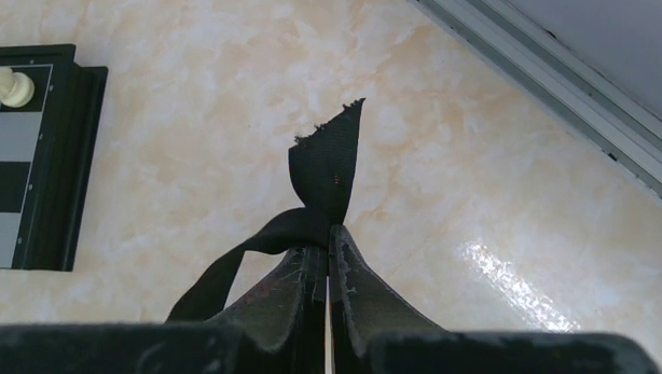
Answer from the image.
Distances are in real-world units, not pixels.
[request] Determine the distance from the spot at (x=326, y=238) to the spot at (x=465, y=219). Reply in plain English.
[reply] approx 18.4 cm
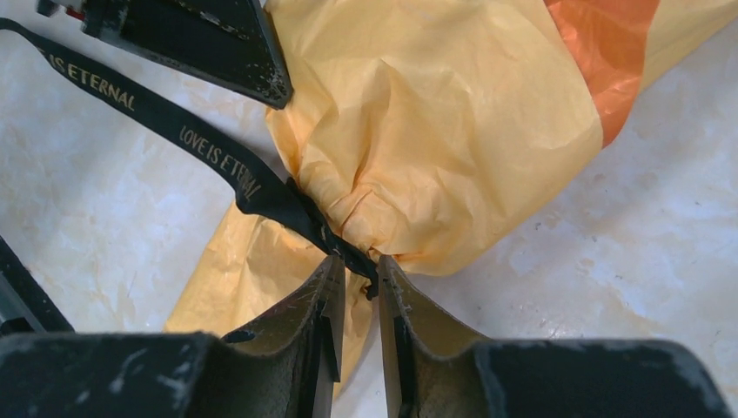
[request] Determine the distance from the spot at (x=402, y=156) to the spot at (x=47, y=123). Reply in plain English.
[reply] approx 29.8 cm
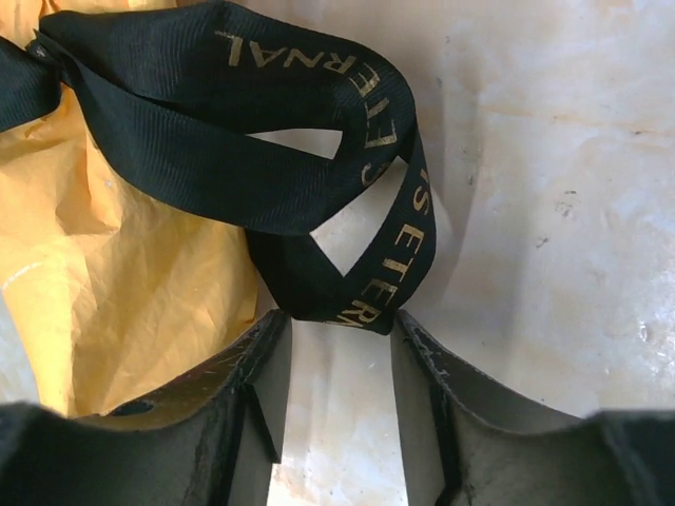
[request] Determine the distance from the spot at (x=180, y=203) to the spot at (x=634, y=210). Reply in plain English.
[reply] approx 11.9 cm
